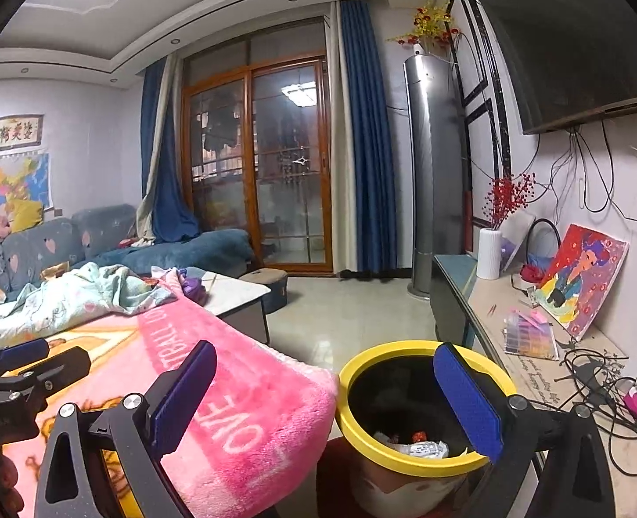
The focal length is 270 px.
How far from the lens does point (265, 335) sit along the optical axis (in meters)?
1.112

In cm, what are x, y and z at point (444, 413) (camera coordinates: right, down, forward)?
(23.8, 29.0, 40.8)

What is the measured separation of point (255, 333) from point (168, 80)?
114.35 inches

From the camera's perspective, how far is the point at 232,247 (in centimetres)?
226.7

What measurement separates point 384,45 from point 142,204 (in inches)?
106.35

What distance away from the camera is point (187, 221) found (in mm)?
2515

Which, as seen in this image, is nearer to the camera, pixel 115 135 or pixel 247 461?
pixel 247 461

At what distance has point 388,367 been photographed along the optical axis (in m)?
0.425

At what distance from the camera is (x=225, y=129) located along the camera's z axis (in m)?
2.524

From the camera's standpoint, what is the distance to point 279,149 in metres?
2.492

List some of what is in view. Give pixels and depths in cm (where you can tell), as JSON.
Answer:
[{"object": "pale patterned quilt", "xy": [77, 298]}, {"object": "TV bench", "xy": [569, 378]}, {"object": "painting", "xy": [587, 281]}, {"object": "low table", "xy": [240, 294], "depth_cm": 99.7}, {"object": "white vase", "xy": [489, 255], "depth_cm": 89.6}, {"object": "blue sofa", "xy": [174, 250], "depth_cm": 180.5}]

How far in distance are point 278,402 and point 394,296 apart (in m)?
1.765

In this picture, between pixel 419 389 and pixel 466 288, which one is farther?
pixel 466 288

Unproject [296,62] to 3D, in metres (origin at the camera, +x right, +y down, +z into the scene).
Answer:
(-0.233, -1.943, 2.141)

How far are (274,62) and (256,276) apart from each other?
210.9 cm

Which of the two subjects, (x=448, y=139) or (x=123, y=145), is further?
(x=123, y=145)

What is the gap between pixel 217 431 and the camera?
0.732 ft

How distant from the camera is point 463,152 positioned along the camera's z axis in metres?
1.643
